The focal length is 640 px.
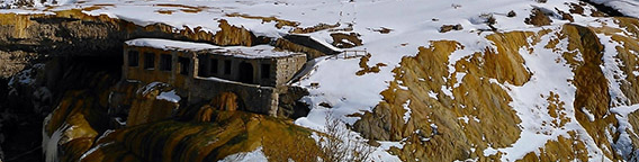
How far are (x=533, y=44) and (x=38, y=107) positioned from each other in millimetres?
16836

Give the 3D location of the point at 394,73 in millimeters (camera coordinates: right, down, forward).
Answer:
(2196, -208, 18382)

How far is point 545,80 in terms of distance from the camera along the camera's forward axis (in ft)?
66.2

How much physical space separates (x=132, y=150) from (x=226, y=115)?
2.42 metres

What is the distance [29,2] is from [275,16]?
62.1 ft

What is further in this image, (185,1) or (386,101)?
(185,1)

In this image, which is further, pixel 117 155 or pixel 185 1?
pixel 185 1

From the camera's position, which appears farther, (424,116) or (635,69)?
(635,69)

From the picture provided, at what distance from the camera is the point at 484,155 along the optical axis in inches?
647

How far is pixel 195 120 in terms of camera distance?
17497 millimetres

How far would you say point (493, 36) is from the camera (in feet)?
69.2

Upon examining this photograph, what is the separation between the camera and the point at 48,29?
21754 millimetres

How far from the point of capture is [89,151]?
1775cm

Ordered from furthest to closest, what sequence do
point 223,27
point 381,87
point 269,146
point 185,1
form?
point 185,1 > point 223,27 > point 381,87 > point 269,146

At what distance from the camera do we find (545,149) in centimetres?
1710

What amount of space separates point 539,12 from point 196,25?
536 inches

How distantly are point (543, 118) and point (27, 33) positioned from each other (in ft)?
53.0

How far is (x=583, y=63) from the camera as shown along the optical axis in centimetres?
2092

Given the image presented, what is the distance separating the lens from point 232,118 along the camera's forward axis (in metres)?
17.1

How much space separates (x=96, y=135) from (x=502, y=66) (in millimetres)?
12131

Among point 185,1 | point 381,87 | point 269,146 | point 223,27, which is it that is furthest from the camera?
point 185,1

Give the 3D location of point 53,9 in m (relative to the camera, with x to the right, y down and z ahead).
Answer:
(-8.53, -2.38, 22.56)

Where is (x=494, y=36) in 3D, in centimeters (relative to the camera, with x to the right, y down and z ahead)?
(597, -150, 2114)
